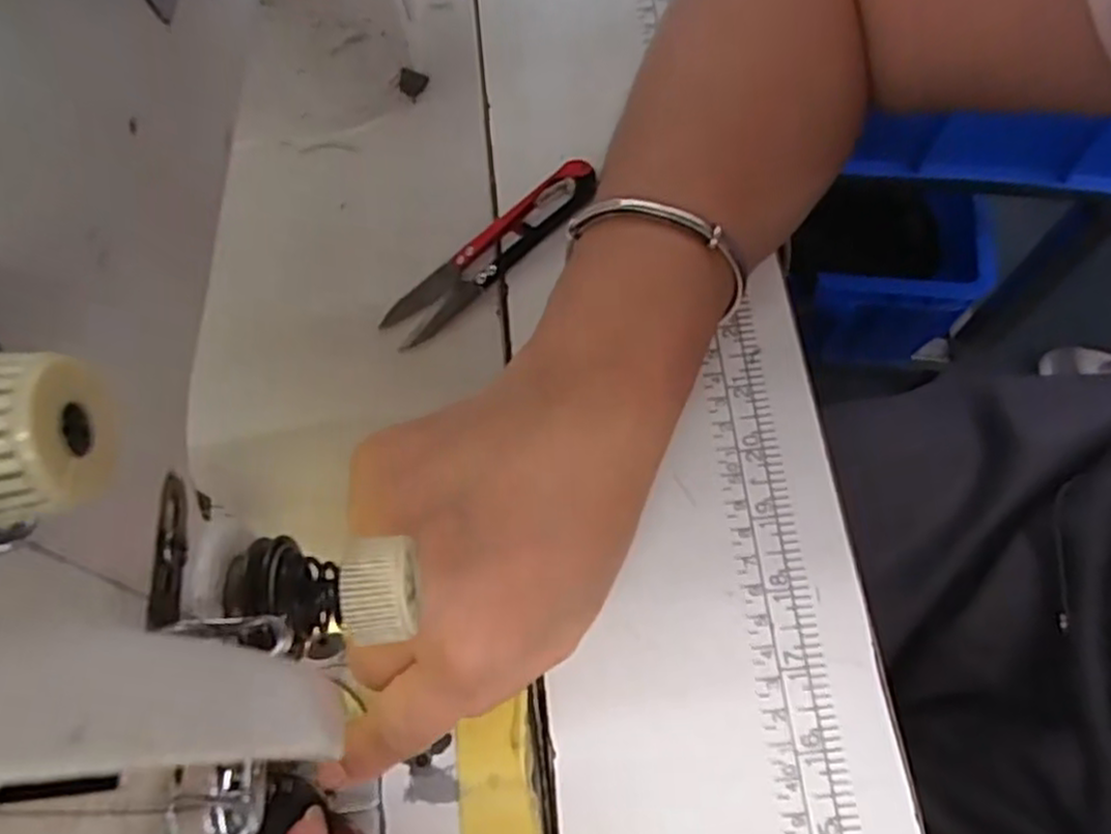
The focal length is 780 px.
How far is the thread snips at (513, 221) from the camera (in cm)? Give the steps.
Opposite edges: (387, 328), (589, 163)
Real size ≈ 10.5 cm
Apparent size = √((589 - 387)² + (328 - 163)²) = 261 px
Depth = focal length · real size / apparent size = 780 · 10.5 / 261 = 31.4 cm
